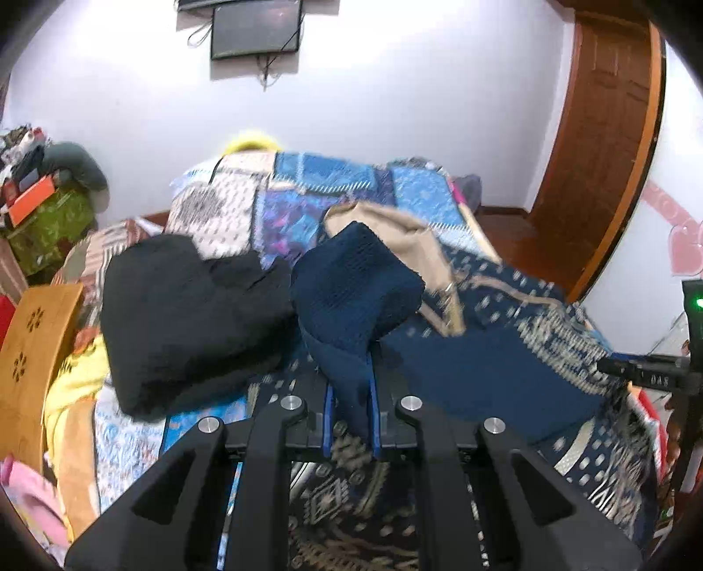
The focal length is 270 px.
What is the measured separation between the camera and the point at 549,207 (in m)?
1.643

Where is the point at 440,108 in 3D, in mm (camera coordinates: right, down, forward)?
(490, -982, 1228)

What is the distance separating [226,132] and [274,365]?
4.032 ft

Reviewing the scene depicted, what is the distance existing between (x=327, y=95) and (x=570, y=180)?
174.3cm

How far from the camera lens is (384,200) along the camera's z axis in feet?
1.981

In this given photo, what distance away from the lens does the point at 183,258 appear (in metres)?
0.335

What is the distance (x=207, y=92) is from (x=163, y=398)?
4.190ft

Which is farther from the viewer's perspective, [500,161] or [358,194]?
[500,161]

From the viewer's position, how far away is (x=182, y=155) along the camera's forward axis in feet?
3.397

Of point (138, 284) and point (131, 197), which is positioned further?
point (131, 197)

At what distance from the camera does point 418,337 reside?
275mm

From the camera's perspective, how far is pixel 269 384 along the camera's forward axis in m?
0.266

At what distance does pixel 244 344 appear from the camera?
0.816 ft

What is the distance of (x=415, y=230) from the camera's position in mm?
346

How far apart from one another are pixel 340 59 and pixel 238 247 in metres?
1.127

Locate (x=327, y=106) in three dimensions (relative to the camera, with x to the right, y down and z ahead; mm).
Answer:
(-124, -858, 1106)

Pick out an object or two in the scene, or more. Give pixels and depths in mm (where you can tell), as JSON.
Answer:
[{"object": "black garment", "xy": [184, 316], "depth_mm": 245}, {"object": "plain navy sleeve", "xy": [356, 281], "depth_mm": 106}, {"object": "cluttered stand", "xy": [44, 206]}, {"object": "hoodie", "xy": [483, 364]}, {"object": "wooden door", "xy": [606, 131]}, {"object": "wooden board", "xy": [34, 351]}]

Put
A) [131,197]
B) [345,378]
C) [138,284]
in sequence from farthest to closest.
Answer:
[131,197]
[138,284]
[345,378]
